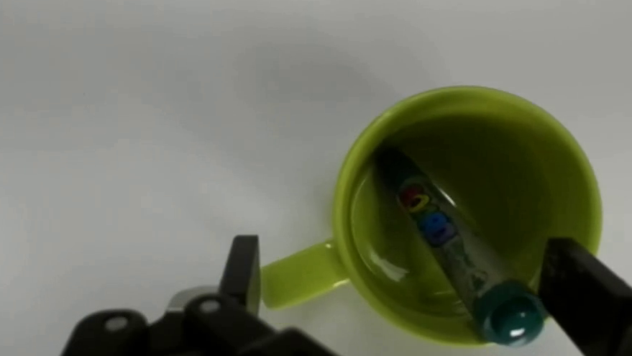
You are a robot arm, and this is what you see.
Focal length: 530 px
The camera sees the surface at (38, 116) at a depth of 28.6 cm.
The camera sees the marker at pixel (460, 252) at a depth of 17.9 cm.
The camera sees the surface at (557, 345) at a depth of 25.9 cm.
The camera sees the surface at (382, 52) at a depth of 27.8 cm.
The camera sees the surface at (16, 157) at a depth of 28.5 cm.
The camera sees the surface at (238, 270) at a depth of 13.3 cm.
